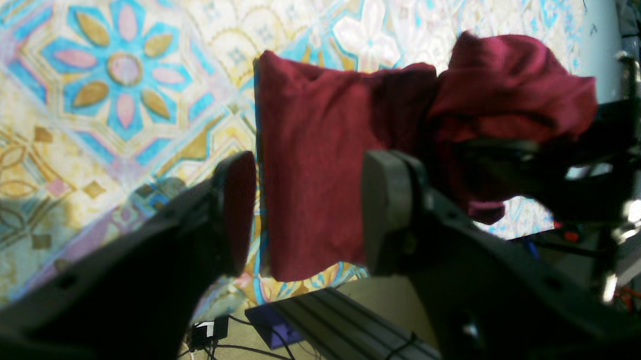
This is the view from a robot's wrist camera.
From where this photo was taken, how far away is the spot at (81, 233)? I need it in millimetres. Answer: Estimated at 152 mm.
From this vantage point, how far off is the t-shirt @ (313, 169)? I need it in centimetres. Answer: The depth is 22.6 cm.
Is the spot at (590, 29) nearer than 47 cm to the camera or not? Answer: no
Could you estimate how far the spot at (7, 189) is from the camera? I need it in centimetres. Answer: Maybe 13.4 cm.
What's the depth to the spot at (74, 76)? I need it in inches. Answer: Its depth is about 5.8 in.
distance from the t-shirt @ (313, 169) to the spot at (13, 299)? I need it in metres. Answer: Estimated: 0.182 m.
